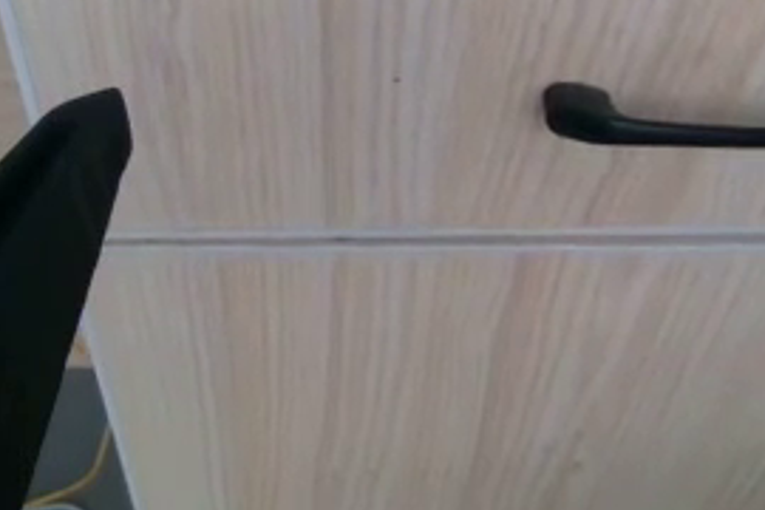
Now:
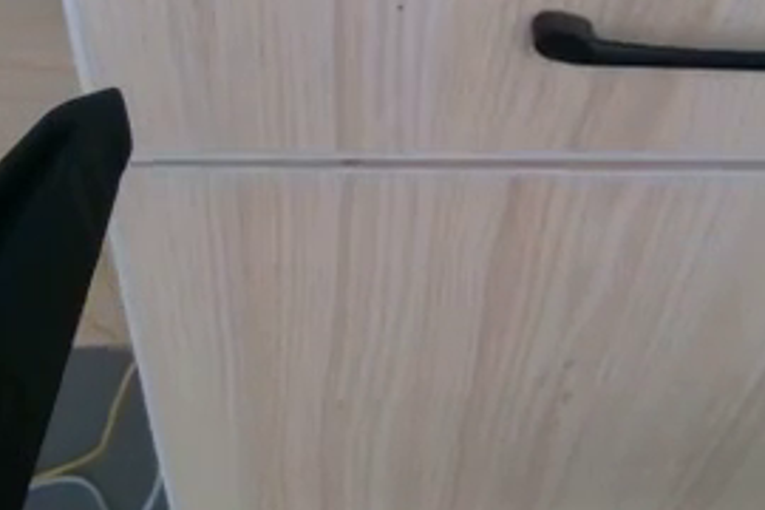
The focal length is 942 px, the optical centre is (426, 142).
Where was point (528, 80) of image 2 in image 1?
[538, 155]
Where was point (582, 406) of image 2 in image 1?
[592, 475]
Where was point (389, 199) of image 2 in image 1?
[385, 275]
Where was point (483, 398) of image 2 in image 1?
[487, 467]
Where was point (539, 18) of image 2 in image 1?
[551, 90]
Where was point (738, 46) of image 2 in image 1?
out of view
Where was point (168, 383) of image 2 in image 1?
[149, 457]
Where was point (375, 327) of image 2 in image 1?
[370, 401]
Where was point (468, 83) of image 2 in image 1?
[472, 157]
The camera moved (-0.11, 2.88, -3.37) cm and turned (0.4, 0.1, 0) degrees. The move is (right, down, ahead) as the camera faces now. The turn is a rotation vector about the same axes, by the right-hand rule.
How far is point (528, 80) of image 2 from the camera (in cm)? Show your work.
Same point in image 1: (538, 155)
Lens distortion: small
Without the rotation = (538, 155) rotated by (-0.4, -0.1, 0) degrees = (536, 162)
Shift in y = 162 - 80 = 82 px
Pixels from centre = 162 - 142 = 20 px
Depth = (focal length * move down - pixels from centre * move ahead) / shift = (942 * 2.88 - 20 * (-3.37)) / 82 = (2712.96 - (-67.4)) / 82 = 2780.36 / 82 = 33.9 cm
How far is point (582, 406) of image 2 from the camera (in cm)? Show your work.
Same point in image 1: (592, 475)
Lens distortion: small
Without the rotation = (592, 475) rotated by (-0.4, -0.1, 0) degrees = (591, 482)
Shift in y = 482 - 406 = 76 px
Pixels from centre = 482 - 142 = 340 px
Depth = (focal length * move down - pixels from centre * move ahead) / shift = (942 * 2.88 - 340 * (-3.37)) / 76 = (2712.96 - (-1145.8)) / 76 = 3858.76 / 76 = 50.8 cm
